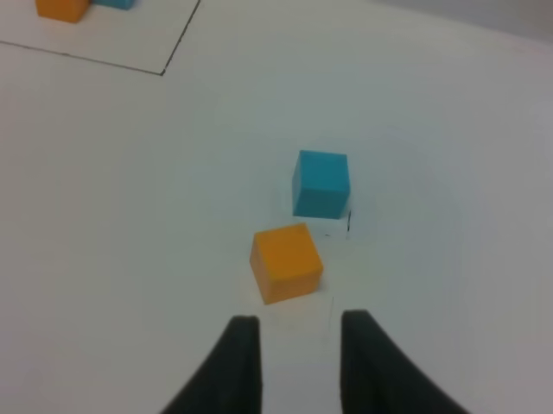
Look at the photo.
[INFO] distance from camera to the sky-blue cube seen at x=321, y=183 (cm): 41.5
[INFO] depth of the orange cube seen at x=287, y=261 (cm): 36.8
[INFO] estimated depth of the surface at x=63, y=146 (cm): 46.1
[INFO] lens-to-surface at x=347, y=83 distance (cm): 56.5
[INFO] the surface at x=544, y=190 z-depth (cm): 50.6
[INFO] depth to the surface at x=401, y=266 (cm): 42.5
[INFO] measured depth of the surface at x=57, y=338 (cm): 35.2
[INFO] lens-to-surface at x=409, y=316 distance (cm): 39.7
